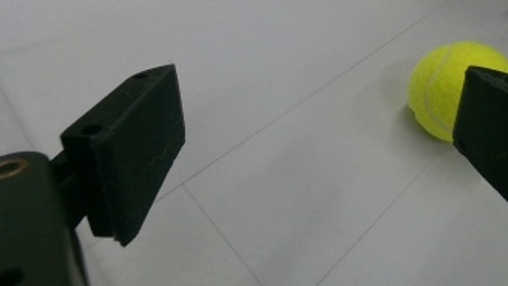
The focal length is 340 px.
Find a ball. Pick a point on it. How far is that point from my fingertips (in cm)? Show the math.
Where the fingertips would meet: at (312, 98), depth ≈ 10.8 cm
Ball: at (442, 85), depth ≈ 19.9 cm
Ahead = object depth − fingertip depth = 19.9 − 10.8 = 9.1 cm
Right of the fingertips ≈ 8.1 cm
Down from the fingertips ≈ -1.2 cm
Distance = √(ahead² + right² + down²) = √(9.1² + 8.1² + (-1.2)²) = 12.2 cm
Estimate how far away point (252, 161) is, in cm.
21.1
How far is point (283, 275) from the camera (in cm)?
17.3
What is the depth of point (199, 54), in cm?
26.1
